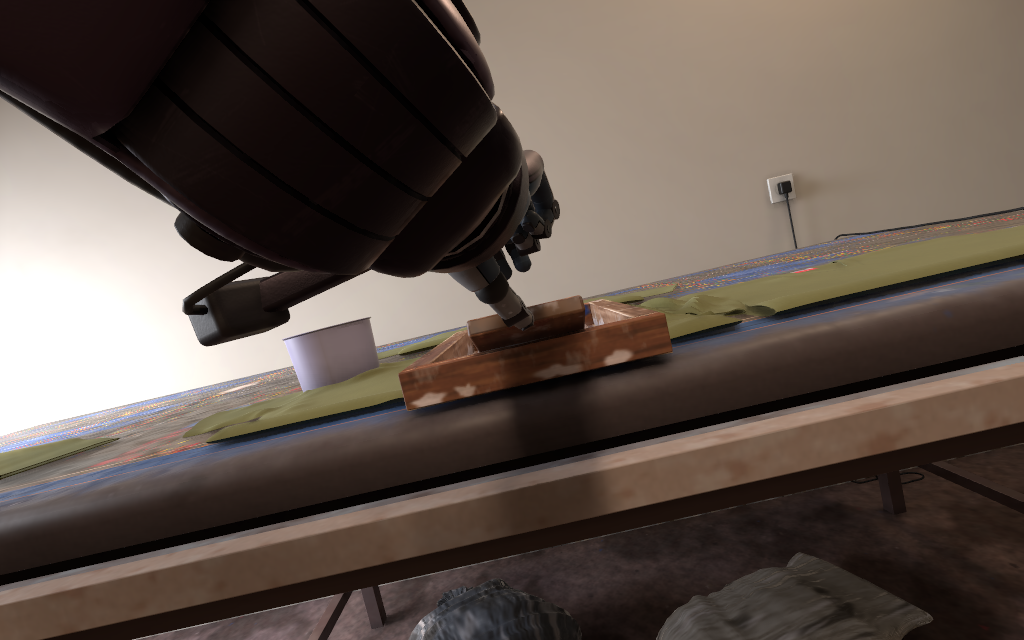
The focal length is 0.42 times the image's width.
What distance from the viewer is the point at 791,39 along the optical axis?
1.50 metres

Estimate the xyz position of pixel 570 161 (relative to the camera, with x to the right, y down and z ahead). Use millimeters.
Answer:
(196, -531, 1529)

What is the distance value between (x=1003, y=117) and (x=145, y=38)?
2.30 meters

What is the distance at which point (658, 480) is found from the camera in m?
0.29

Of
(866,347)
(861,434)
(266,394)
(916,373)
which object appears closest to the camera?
(861,434)

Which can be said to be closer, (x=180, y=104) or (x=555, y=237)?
(x=180, y=104)

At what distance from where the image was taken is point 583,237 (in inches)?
60.91

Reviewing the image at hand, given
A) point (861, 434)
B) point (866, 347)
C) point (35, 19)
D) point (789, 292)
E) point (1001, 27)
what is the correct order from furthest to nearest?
point (1001, 27)
point (789, 292)
point (866, 347)
point (861, 434)
point (35, 19)

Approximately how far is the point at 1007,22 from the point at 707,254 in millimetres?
1213

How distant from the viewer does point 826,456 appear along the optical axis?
11.28 inches

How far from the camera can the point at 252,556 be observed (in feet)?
0.96

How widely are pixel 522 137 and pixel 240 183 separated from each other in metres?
1.56

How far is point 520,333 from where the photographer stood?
361 millimetres

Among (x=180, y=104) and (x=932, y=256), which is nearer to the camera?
(x=180, y=104)

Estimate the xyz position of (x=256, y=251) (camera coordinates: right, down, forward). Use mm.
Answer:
(-51, -14, 91)

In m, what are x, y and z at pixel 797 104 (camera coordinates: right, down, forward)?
(0.945, -0.713, 1.512)

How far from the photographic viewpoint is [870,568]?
1204 millimetres

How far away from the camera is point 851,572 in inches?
47.45

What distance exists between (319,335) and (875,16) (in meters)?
1.97

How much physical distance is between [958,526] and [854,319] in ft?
4.79

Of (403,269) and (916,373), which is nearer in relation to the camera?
(403,269)

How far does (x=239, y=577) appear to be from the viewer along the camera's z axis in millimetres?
294

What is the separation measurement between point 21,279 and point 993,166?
3310mm
